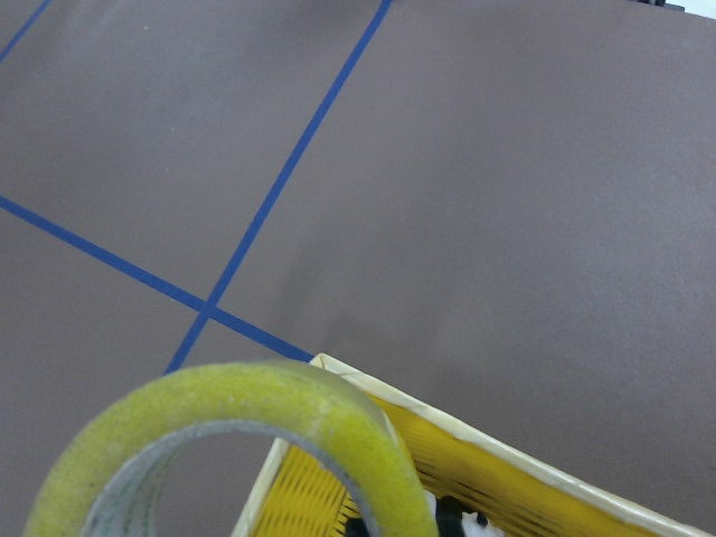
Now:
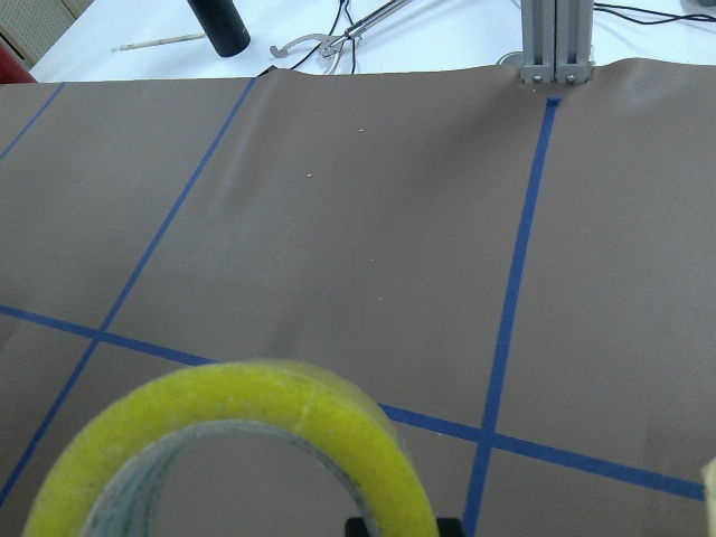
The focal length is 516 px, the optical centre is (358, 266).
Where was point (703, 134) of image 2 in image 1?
[504, 64]
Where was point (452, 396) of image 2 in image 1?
[194, 269]
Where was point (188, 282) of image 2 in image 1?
[6, 119]
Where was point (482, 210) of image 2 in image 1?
[284, 101]
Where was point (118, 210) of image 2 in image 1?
out of view
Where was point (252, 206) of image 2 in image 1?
[84, 52]
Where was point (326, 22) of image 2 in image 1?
out of view
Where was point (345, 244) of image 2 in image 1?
[154, 109]
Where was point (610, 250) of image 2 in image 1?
[374, 162]
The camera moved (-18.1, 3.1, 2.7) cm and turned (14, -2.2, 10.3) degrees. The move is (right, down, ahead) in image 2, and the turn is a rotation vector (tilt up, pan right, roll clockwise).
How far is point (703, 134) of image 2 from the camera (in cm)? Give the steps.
Match in image 1: (504, 64)
Lens distortion: small
Corrected for the turn = (504, 64) rotated by (-14, 2.2, -10.3) degrees = (490, 175)
Shift in x = 490 − 703 = -213 px
Pixels from centre = 490 − 358 = 132 px
Depth = (focal length × move right − pixels from centre × move ahead) ÷ shift = (516 × (-18.1) − 132 × 2.7) ÷ (-213) = (-9339.6 − 356.4) ÷ (-213) = -9696 ÷ (-213) = 45.5 cm
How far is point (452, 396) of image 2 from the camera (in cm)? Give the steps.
Match in image 1: (194, 269)
Lens distortion: small
Corrected for the turn = (194, 269) rotated by (-14, 2.2, -10.3) degrees = (224, 425)
Shift in x = 224 − 452 = -228 px
Pixels from centre = 224 − 358 = -134 px
Depth = (focal length × move right − pixels from centre × move ahead) ÷ shift = (516 × (-18.1) − (-134) × 2.7) ÷ (-228) = (-9339.6 − (-361.8)) ÷ (-228) = -8977.8 ÷ (-228) = 39.4 cm
